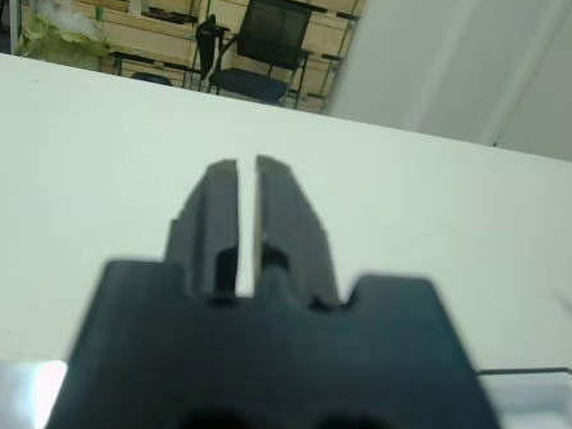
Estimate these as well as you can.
does the spot at pixel (520, 181) sit closer to the lens than the chair @ (256, 45) does
Return JSON. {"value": true}
Tell me how far into the scene the spot at pixel (397, 270) sits, measured from the camera. (in mm) Return JSON. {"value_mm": 320}
what depth is the spot at pixel (443, 14) at
(in mm) Return JSON. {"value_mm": 2533}
Work out how far the spot at pixel (510, 181) is from the camera's viewpoint. (in mm) Return JSON. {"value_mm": 634}
